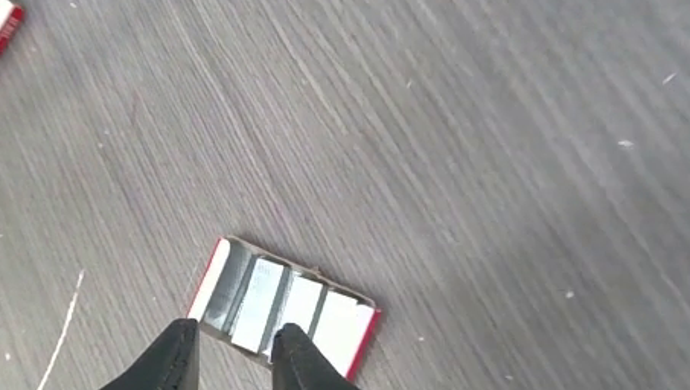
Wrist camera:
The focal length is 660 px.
The spot at x=468, y=261 is at a depth of 9.8 inches.
The spot at x=290, y=278 is at a depth of 10.2 inches.
The spot at x=20, y=357 is at a depth of 11.5 inches.
The spot at x=311, y=299 is at a depth of 9.9 inches.
The spot at x=606, y=177 is at a depth of 9.5 inches.
The spot at x=541, y=386 is at a depth of 9.3 inches.
The spot at x=571, y=380 sits 9.2 inches from the camera.
